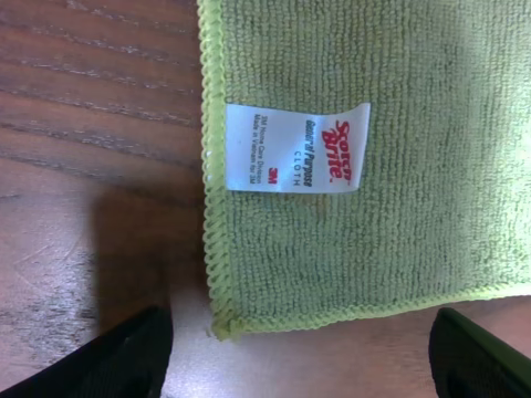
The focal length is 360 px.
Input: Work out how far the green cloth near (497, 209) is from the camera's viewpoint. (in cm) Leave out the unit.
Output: 10.8
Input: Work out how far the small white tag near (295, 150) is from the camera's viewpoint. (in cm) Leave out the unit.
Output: 9.1
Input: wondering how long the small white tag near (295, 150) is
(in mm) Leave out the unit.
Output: 35
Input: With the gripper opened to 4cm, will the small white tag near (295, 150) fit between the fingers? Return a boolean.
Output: True
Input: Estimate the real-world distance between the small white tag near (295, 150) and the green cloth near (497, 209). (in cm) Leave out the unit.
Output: 6.5
